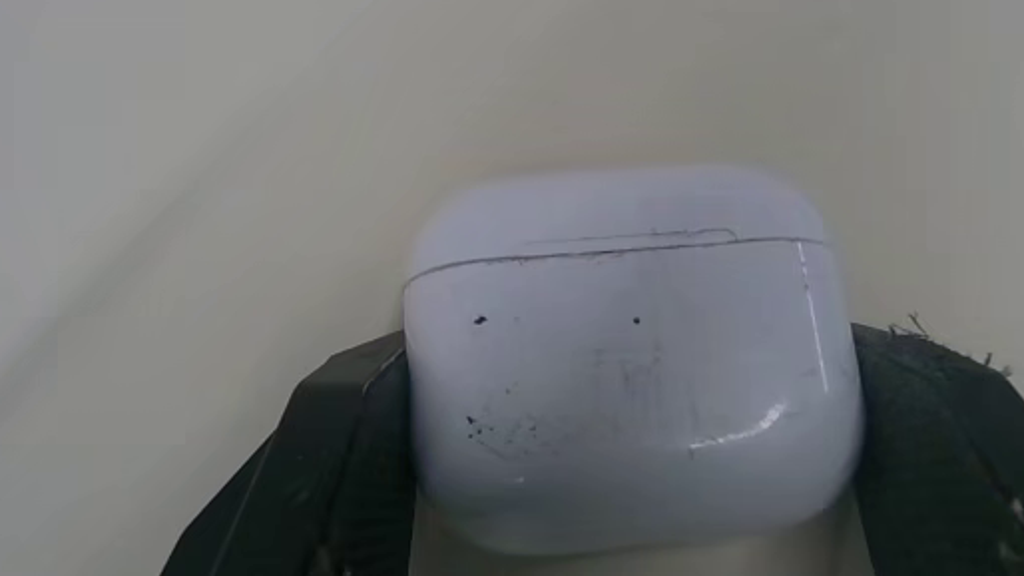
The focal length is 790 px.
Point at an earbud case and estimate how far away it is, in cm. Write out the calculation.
Pixel: (632, 355)
Opposite edges: (411, 378), (852, 338)
Span in pixels = sqrt((852 - 411)^2 + (378 - 338)^2) = 443 px
True span ≈ 4.8 cm
Distance = focal length * true span / span in pixels = 790 * 4.8 / 443 = 8.6 cm
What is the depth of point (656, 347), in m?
0.081
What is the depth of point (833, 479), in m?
0.082
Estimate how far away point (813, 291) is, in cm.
8.5
